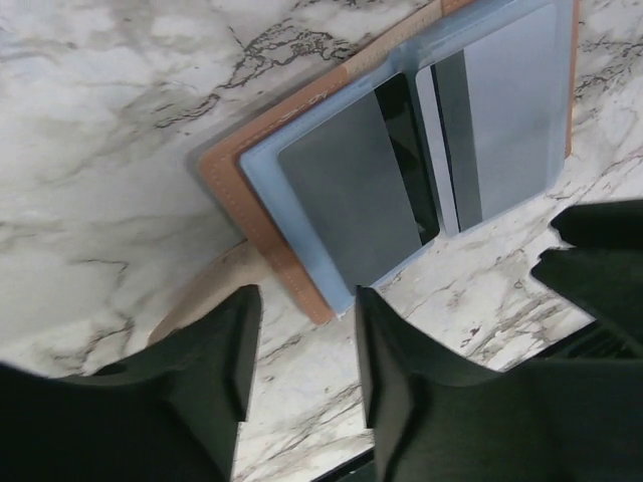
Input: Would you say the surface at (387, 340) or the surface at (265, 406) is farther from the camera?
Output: the surface at (265, 406)
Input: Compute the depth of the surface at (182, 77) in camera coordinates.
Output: 11.5 cm
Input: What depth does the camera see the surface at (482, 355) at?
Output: 32.0 cm
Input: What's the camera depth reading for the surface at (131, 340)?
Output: 15.8 cm
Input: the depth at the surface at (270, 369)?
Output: 20.8 cm
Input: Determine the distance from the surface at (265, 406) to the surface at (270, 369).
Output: 3.2 cm
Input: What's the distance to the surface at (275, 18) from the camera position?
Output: 11.7 cm
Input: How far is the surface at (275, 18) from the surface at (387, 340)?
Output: 9.8 cm
